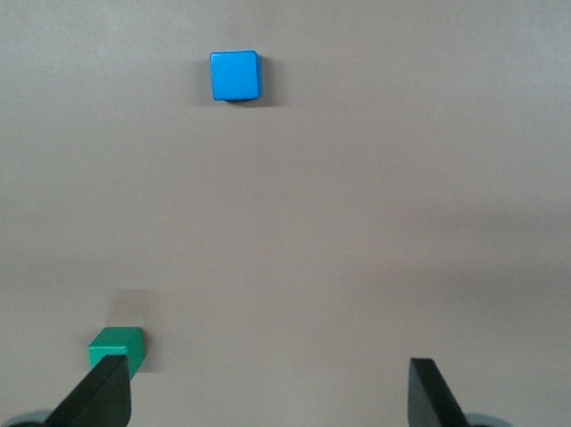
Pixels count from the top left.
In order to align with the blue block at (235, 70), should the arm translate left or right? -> left
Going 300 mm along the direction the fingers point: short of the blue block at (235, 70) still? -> yes
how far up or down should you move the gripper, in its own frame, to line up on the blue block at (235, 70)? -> 152 mm up
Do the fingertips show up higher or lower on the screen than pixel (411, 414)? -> higher
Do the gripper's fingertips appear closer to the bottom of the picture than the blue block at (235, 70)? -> yes
